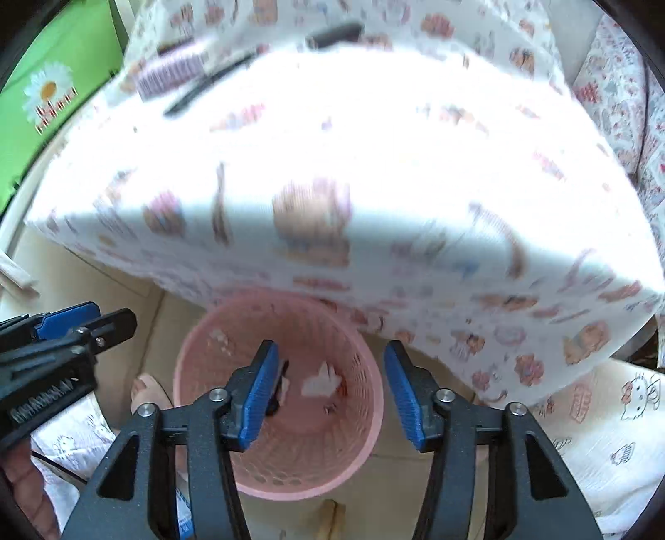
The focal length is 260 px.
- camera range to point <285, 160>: 7.8 cm
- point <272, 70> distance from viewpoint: 12.1 cm
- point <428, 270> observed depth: 8.0 cm
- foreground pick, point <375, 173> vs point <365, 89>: Point <375, 173>
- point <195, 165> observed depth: 8.3 cm
